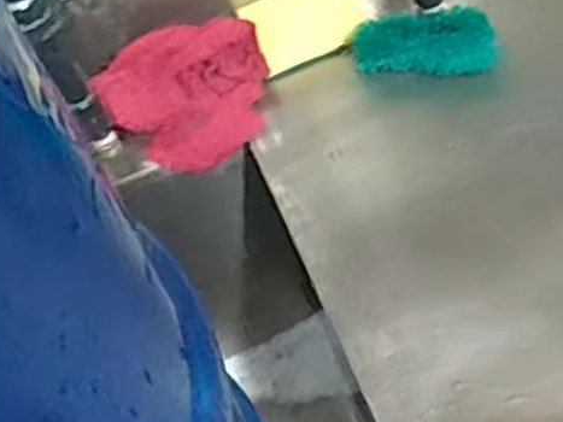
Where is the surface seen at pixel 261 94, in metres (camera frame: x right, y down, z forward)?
(-0.017, -0.102, 0.789)

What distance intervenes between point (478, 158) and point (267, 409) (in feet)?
1.315

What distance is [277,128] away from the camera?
800 millimetres

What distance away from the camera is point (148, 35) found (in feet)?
2.562

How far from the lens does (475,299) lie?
65.9 cm

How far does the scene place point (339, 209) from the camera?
0.740 meters

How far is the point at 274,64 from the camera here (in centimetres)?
79.9

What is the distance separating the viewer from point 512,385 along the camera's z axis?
60.0 centimetres

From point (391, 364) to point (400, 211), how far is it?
0.470 feet

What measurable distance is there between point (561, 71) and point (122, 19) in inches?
15.17

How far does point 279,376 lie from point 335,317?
0.362 metres

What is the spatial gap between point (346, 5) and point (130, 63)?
189mm

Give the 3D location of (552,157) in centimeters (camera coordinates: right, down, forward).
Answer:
(22.8, -4.4, 71.9)

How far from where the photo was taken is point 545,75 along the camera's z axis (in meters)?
0.753

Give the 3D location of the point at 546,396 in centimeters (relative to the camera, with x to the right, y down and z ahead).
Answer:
(17.9, 12.7, 58.6)

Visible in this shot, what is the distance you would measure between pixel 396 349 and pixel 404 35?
270mm

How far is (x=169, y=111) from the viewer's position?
0.776 metres

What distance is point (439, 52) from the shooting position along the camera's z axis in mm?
741
